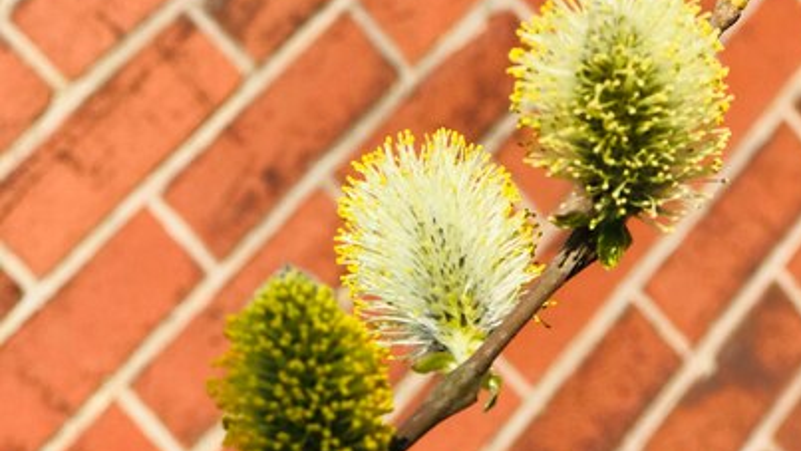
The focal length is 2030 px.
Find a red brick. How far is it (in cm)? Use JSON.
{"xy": [231, 299], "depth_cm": 148.0}
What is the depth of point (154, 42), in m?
1.486
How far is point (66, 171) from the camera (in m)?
1.444
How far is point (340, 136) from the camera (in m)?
1.530
